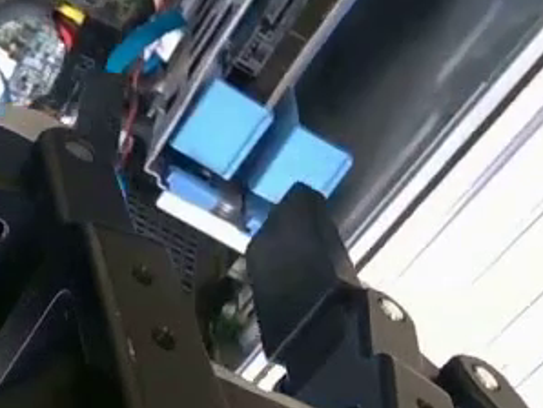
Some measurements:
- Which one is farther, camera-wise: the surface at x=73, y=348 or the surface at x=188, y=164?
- the surface at x=188, y=164
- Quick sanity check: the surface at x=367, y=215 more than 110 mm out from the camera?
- yes
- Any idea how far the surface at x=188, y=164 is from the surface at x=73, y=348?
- ~151 mm
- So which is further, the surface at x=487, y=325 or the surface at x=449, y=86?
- the surface at x=487, y=325
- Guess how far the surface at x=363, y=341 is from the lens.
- ~113 mm
